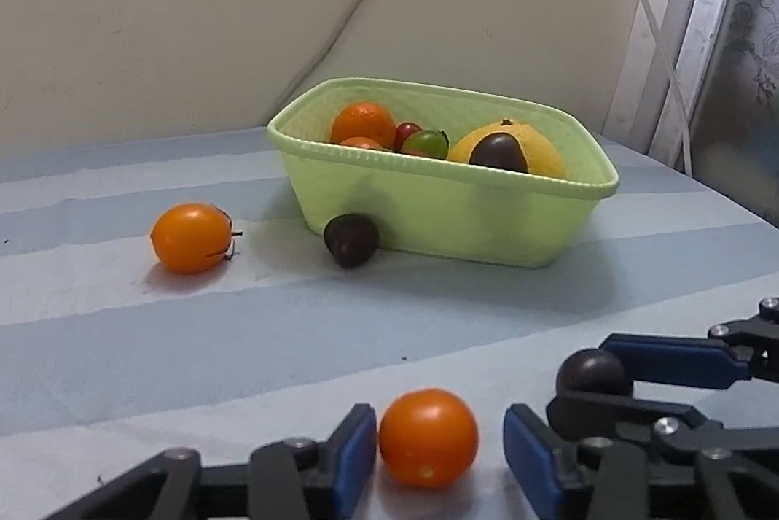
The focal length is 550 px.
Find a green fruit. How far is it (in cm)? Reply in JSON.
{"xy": [429, 144], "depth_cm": 33.6}
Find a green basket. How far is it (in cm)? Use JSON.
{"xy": [429, 206], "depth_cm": 24.5}
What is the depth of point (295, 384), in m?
0.183
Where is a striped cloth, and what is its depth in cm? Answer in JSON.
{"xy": [28, 357], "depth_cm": 16.1}
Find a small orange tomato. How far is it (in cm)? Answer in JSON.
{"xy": [190, 235], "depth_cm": 21.0}
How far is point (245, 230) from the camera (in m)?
0.261
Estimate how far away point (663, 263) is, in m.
0.311
